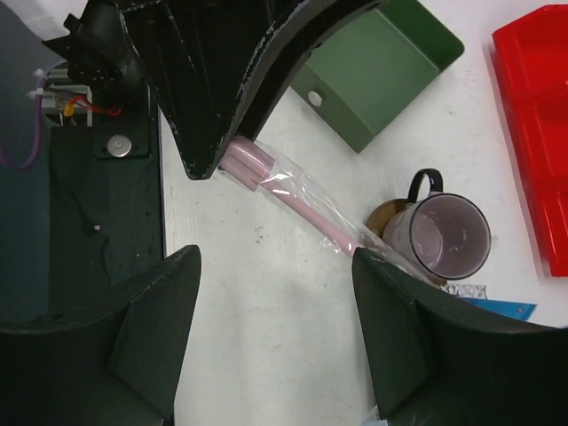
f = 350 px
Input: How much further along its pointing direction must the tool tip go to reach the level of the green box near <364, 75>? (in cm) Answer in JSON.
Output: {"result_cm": 39.4}
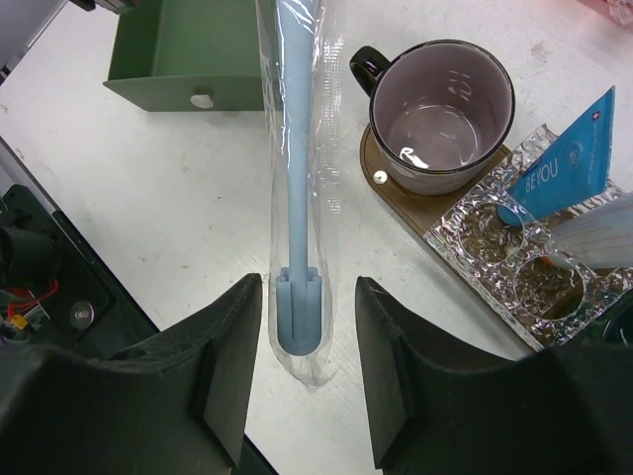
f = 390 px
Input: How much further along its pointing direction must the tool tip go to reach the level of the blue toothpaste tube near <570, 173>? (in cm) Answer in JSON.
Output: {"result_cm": 6.1}
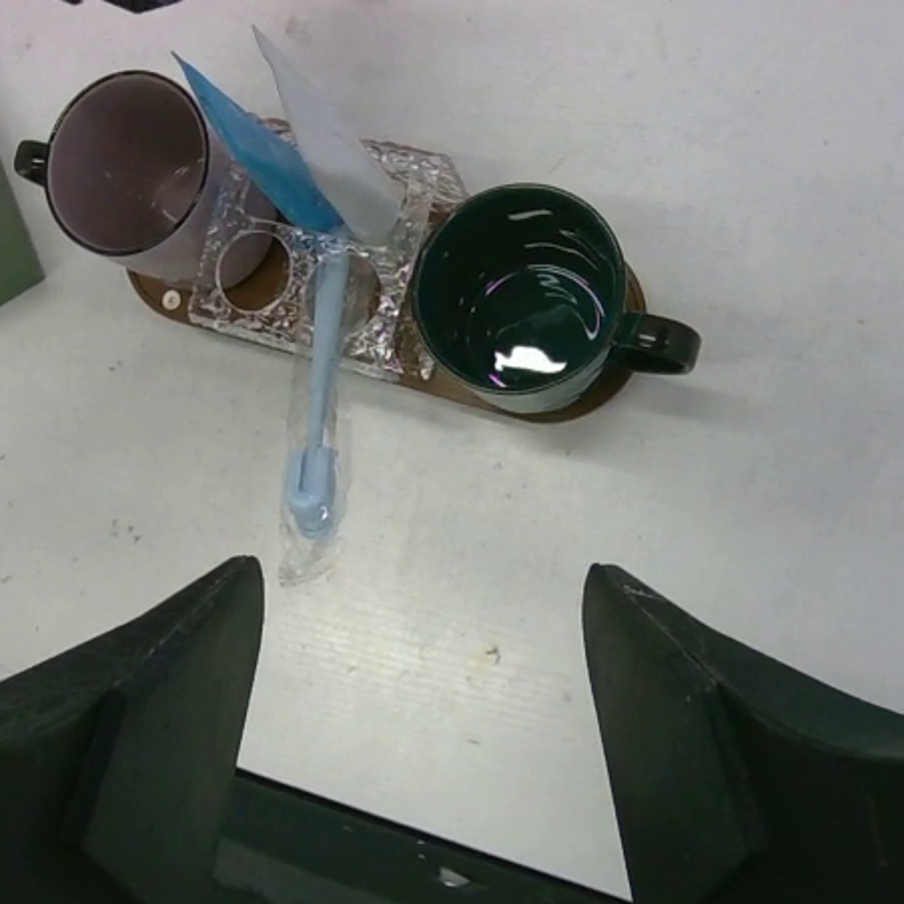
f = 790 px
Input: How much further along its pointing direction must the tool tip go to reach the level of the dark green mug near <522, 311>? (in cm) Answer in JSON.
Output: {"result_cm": 24.5}
